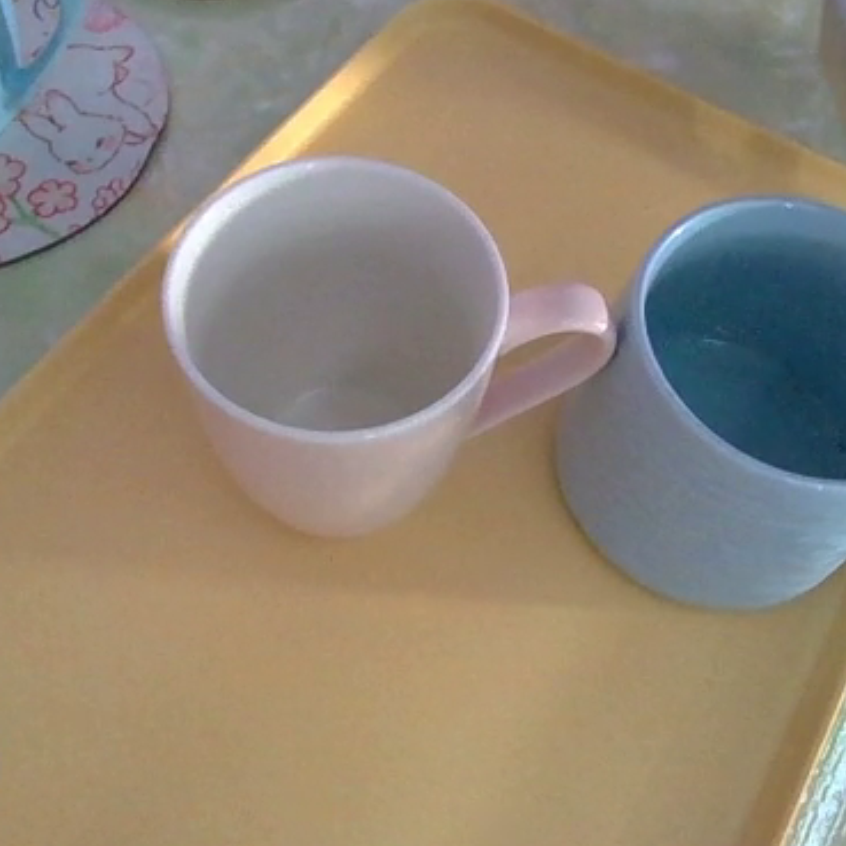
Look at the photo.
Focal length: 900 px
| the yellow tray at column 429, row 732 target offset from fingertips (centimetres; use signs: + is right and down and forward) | (0.4, 14.1, 11.3) |
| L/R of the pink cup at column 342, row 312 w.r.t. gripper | left |
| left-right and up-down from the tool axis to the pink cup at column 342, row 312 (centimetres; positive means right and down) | (-2.4, 3.9) |
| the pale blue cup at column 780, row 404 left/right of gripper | right |
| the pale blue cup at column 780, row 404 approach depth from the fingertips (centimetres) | 20.4 |
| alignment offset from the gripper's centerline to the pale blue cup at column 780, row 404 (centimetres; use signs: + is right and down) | (12.5, 8.1) |
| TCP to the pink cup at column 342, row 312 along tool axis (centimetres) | 18.4 |
